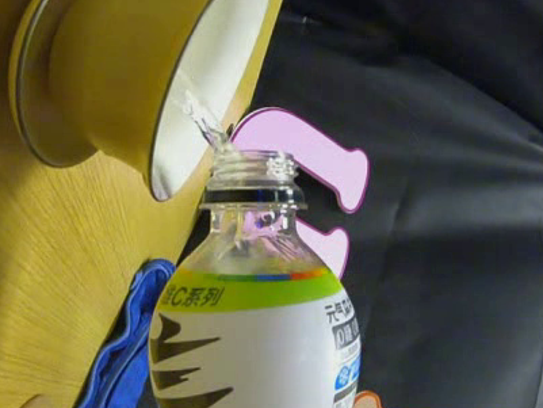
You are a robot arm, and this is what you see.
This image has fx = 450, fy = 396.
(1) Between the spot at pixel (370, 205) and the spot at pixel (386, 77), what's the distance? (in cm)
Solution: 35.5 centimetres
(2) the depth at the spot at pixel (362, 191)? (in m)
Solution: 0.820 metres
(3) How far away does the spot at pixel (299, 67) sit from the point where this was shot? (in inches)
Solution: 35.5 inches
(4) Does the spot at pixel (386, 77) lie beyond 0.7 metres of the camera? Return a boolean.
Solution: true
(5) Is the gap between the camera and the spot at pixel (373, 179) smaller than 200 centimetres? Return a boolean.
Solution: true
